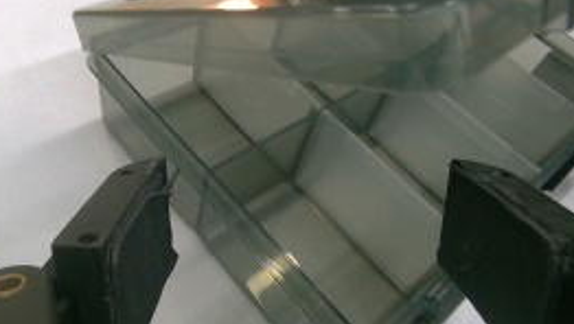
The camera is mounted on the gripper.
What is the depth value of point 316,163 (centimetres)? About 17.7 cm
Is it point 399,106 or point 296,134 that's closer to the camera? Point 296,134
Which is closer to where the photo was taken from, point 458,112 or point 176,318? Point 176,318
